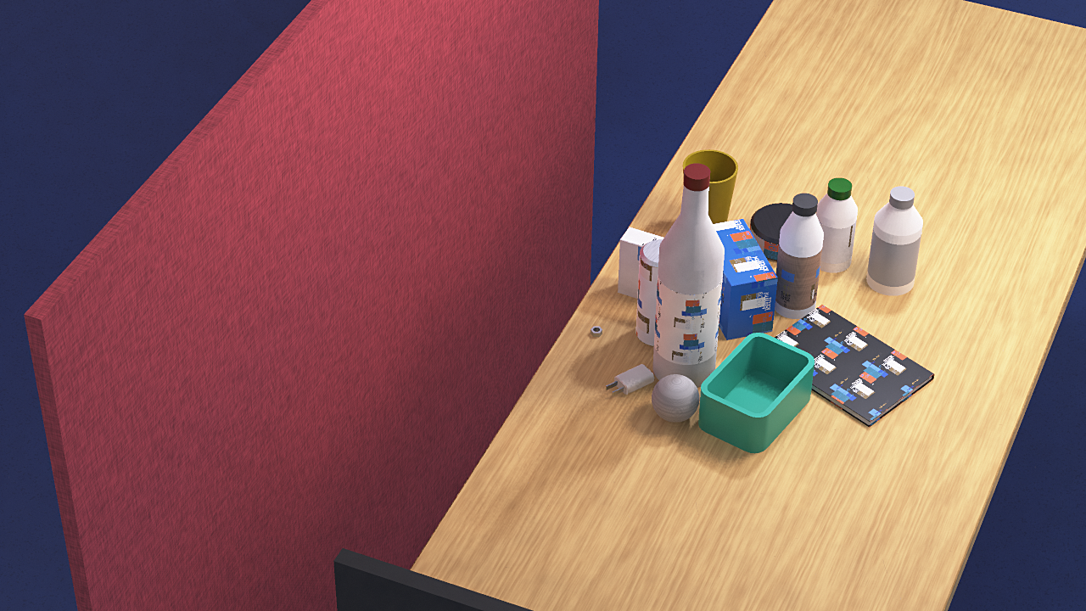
Input: I'd like the distance from the camera to the book located at (854, 366).
A: 4.35m
B: 2.79m
Output: B: 2.79m
Input: what is distance of the ball located at (675, 398) to the camera
A: 2.69m
B: 4.73m
Output: A: 2.69m
Input: Work out which of the box located at (745, 283) and the point at (316, 580) is closer to the camera.
A: the point at (316, 580)
B: the box located at (745, 283)
Output: B: the box located at (745, 283)
Input: How far is the point at (881, 608) from me, looking through this camera?
A: 2.51m
B: 3.63m
Output: A: 2.51m
Input: Is the camera closer to the bottle located at (689, 287) than to the point at (474, 220)?
A: Yes
B: No
Output: A: Yes
Input: Work out whether the point at (914, 559) or the point at (871, 68) is the more distant one.
A: the point at (871, 68)
B: the point at (914, 559)
Output: A: the point at (871, 68)
